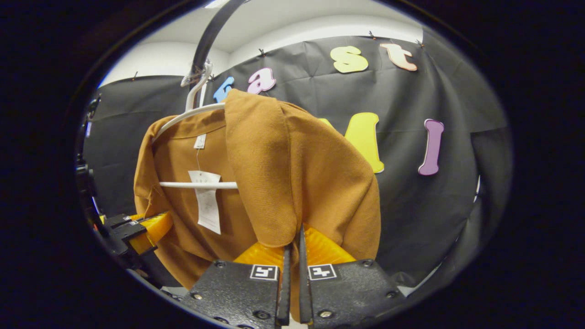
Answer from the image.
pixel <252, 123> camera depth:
10.4 cm
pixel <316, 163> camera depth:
11.9 cm
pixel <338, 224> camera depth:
11.5 cm
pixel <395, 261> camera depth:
49.8 cm
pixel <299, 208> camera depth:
11.9 cm
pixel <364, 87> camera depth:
53.6 cm
